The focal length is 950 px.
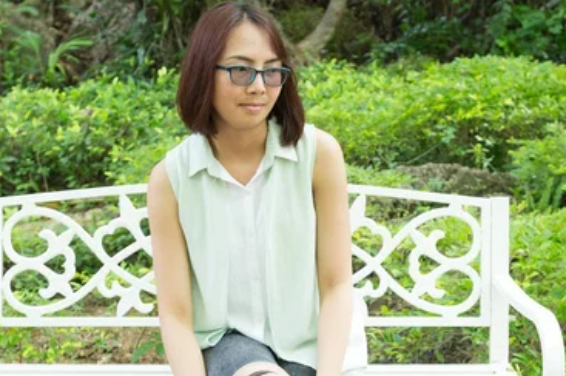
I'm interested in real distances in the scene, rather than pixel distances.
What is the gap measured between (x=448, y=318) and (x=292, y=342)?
698 millimetres

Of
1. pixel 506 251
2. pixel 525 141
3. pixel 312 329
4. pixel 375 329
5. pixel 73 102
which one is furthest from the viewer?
pixel 73 102

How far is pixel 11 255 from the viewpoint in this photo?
2.92m

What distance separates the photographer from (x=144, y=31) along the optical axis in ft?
26.4

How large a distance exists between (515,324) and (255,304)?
1.07 metres

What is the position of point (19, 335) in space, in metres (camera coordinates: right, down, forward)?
(-0.83, 0.46, 2.98)

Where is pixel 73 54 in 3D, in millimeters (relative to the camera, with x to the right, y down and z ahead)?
(-1911, -1216, 8629)

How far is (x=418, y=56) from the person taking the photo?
794 cm

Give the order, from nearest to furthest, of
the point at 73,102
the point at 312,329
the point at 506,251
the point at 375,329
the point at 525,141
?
1. the point at 312,329
2. the point at 506,251
3. the point at 375,329
4. the point at 525,141
5. the point at 73,102

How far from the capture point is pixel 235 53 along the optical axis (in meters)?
2.26

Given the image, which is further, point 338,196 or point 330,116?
point 330,116

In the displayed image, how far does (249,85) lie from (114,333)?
5.76ft

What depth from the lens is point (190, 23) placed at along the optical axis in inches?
315

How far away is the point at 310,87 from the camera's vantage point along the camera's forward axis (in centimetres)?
625

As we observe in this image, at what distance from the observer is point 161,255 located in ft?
7.75

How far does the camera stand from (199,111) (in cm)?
232

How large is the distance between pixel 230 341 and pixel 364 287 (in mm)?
693

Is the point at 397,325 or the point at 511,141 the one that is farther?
the point at 511,141

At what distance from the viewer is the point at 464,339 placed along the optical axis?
3304mm

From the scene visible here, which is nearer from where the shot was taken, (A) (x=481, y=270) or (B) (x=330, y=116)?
(A) (x=481, y=270)

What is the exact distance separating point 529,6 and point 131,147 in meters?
4.27

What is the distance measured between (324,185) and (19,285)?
2.16 m

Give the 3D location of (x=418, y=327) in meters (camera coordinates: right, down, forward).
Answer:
(0.45, 0.46, 3.19)
